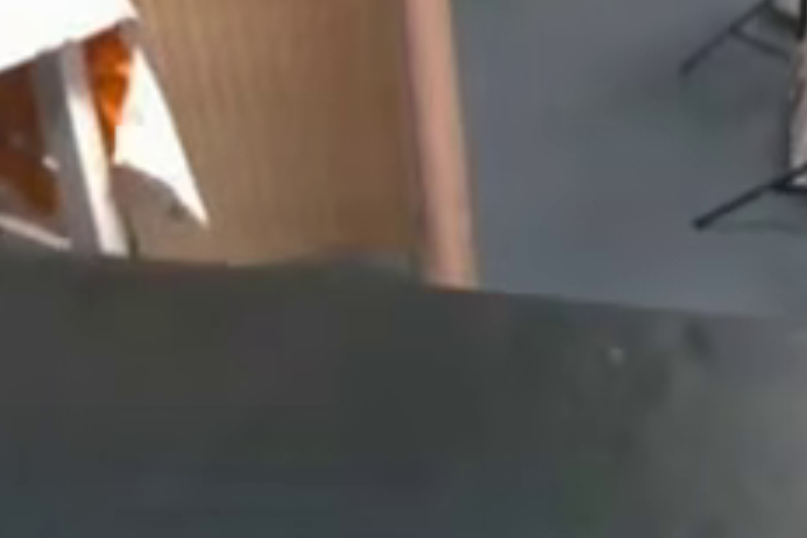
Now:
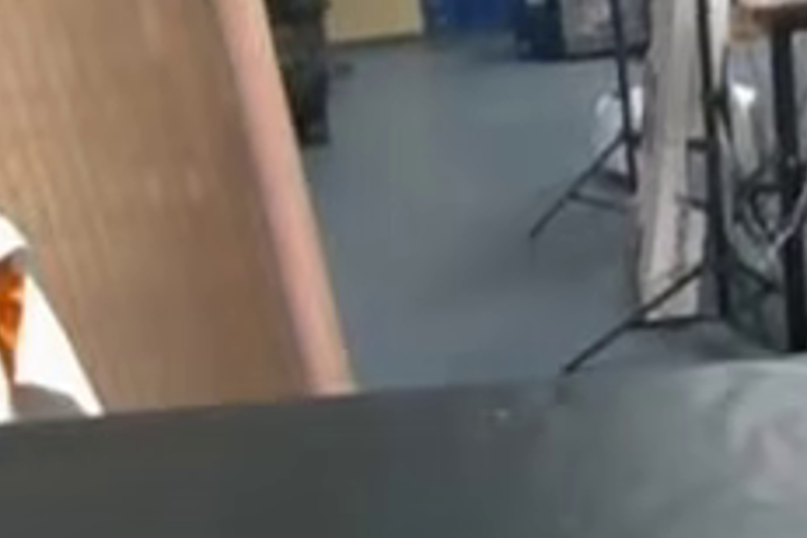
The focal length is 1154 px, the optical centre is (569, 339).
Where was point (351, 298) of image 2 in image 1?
[486, 107]
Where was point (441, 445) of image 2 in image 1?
[536, 385]
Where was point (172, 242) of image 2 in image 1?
[305, 27]
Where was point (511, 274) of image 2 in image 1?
[656, 107]
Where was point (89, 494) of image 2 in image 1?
[110, 367]
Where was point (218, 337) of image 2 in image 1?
[340, 133]
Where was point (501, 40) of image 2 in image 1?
out of view
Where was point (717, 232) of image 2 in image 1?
out of view
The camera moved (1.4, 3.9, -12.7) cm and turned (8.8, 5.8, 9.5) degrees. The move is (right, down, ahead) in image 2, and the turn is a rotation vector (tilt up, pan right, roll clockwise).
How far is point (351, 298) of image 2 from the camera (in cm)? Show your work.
In image 1: (486, 107)
Lens distortion: small
Corrected for the turn = (486, 107) rotated by (-8.8, -5.8, -9.5) degrees = (348, 311)
Shift in y = 311 - 298 = 13 px
Pixels from centre = 311 - 339 = -28 px
Depth = (focal length * move down - pixels from centre * move ahead) / shift = (1154 * 3.9 - (-28) * (-12.7)) / 13 = (4500.6 - 355.6) / 13 = 4145 / 13 = 318.8 cm
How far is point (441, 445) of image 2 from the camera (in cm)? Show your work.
In image 1: (536, 385)
Lens distortion: small
Corrected for the turn = (536, 385) rotated by (-8.8, -5.8, -9.5) degrees = (440, 580)
Shift in y = 580 - 445 = 135 px
Pixels from centre = 580 - 339 = 241 px
Depth = (focal length * move down - pixels from centre * move ahead) / shift = (1154 * 3.9 - 241 * (-12.7)) / 135 = (4500.6 - (-3060.7)) / 135 = 7561.3 / 135 = 56.0 cm
